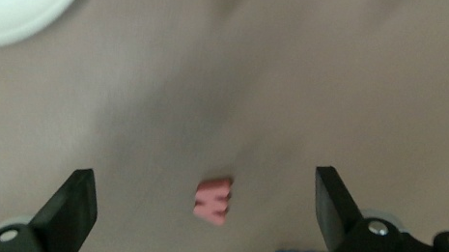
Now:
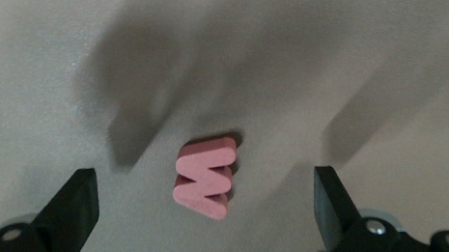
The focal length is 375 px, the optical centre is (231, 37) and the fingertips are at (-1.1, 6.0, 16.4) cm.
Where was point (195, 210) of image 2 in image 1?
[205, 220]
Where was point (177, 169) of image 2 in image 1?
[195, 197]
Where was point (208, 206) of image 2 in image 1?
[213, 218]
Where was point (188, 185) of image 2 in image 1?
[202, 207]
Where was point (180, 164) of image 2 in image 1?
[198, 195]
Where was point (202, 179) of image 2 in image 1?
[210, 203]
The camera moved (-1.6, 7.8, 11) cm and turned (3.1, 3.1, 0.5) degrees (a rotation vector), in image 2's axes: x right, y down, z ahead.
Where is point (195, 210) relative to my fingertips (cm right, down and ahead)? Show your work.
In image 1: (205, 220)
Lens distortion: small, but the shift is too small to rely on once the turn is undone
Depth ≈ 15.8 cm
Right of the camera = (x - centre x) × depth / focal length = (195 - 231) × 15.8 / 375 = -1.5 cm
Down from the camera = (y - centre y) × depth / focal length = (210 - 37) × 15.8 / 375 = 7.3 cm
Offset = (right, down, depth) - fingertips = (-1.5, 7.3, 15.8) - (-1.1, 6.0, 16.4) = (-0.4, 1.3, -0.6) cm
Between the fingers? maybe
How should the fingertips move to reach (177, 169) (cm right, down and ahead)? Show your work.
In image 1: (195, 197)
Lens distortion: small
Corrected for the turn = (195, 197) rotated by (-3.1, -3.1, -0.5) degrees = (175, 223)
Disparity in y = 223 - 169 = 54 px
Pixels from centre = 223 - 37 = 186 px
Depth = (focal length × move down - pixels from centre × move ahead) / disparity = (375 × 7.8 - 186 × 11) / 54 = (2925 - 2046) / 54 = 879 / 54 = 16.3 cm
Right of the camera = (x - centre x) × depth / focal length = (177 - 231) × 16.3 / 375 = -2.3 cm
Down from the camera = (y - centre y) × depth / focal length = (169 - 37) × 16.3 / 375 = 5.7 cm
Offset = (right, down, depth) - fingertips = (-2.3, 5.7, 16.3) - (-1.1, 6.0, 16.4) = (-1.2, -0.3, -0.1) cm
Between the fingers? yes
